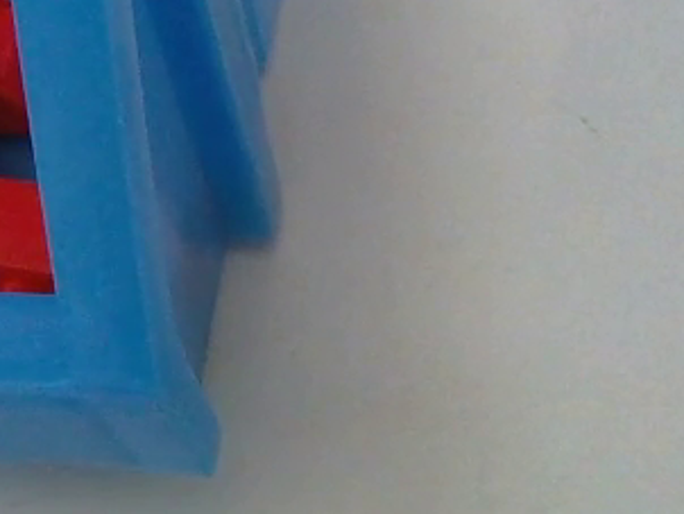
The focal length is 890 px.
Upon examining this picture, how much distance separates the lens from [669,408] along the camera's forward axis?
0.543ft

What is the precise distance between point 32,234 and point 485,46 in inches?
4.73

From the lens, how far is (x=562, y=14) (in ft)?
0.733

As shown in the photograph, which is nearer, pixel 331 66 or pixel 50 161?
pixel 50 161

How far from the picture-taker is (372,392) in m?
0.173

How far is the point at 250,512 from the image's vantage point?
0.535 feet

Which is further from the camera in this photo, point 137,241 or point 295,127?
point 295,127

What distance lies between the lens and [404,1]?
233mm

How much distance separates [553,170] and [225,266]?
0.074 metres

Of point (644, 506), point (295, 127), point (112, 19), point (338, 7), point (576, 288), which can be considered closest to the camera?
point (112, 19)

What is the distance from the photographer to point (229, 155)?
0.556 feet

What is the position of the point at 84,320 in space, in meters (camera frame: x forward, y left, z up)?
(0.114, 0.033, -0.008)

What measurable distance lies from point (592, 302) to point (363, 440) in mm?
52

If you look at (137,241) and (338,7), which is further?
(338,7)

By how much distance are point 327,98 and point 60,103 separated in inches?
4.79

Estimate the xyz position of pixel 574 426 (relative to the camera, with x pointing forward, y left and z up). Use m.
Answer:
(0.165, -0.041, -0.030)

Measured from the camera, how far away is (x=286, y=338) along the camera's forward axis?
182mm

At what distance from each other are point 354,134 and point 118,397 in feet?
0.348

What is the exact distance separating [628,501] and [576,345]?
0.098 feet

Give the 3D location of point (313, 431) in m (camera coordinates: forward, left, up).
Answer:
(0.170, 0.006, -0.032)

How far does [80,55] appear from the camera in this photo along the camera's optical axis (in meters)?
0.098

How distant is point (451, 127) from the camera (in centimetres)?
20.7

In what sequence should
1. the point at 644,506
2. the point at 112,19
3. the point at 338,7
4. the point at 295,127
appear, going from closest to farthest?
the point at 112,19 < the point at 644,506 < the point at 295,127 < the point at 338,7
